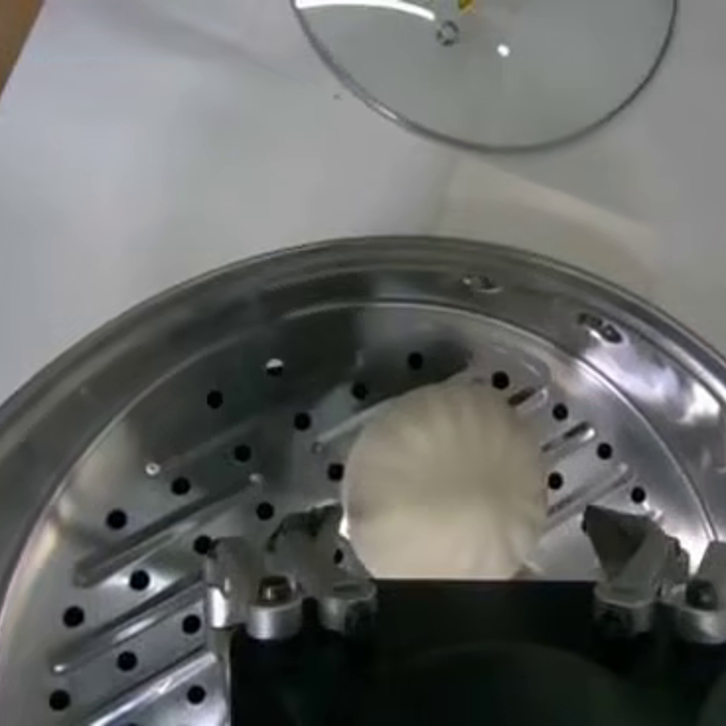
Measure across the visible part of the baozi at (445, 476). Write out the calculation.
Real size ≈ 7.1 cm
Edge pixels: (346, 476), (547, 476)
Size in the image = 547 − 346 = 201 px
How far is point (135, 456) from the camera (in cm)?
23.5
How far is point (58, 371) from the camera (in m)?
0.172
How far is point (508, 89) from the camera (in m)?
0.452
